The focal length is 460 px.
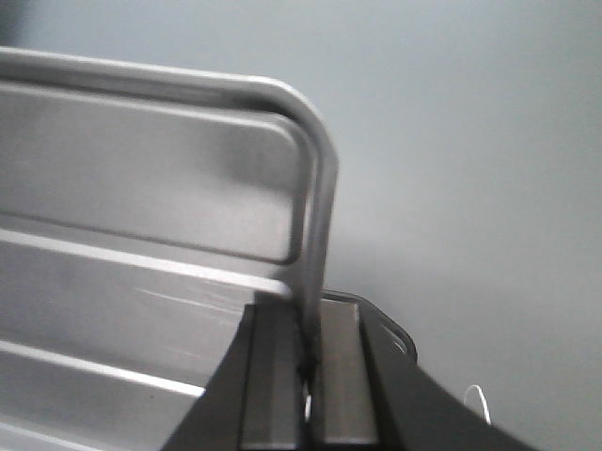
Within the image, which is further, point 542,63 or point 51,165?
point 542,63

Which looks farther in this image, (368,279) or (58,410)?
(368,279)

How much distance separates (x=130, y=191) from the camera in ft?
0.41

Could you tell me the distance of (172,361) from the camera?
144mm

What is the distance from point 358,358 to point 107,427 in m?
0.11

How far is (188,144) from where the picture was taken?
0.385ft

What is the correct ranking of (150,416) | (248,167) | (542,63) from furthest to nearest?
(542,63), (150,416), (248,167)

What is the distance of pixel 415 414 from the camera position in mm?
71

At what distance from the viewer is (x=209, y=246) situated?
12.7 centimetres

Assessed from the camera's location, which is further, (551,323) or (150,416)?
(551,323)

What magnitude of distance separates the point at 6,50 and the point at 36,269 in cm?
6.3

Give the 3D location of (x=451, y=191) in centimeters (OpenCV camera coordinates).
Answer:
(28.5, -3.7, 89.1)

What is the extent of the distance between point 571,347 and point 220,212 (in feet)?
3.38

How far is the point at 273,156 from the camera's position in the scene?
11.5 centimetres

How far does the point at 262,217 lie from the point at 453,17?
0.93 meters

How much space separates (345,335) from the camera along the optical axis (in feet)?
0.34

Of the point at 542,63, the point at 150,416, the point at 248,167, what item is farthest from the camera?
the point at 542,63

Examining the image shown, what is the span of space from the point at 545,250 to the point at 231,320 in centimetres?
97.1

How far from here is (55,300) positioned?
14.4cm

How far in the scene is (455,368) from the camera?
907 mm

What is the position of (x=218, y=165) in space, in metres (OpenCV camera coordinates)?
(-0.021, -0.011, 0.117)

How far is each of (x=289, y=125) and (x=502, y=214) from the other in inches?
34.47

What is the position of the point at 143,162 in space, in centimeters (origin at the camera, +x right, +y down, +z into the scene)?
(-4.0, -1.2, 12.0)
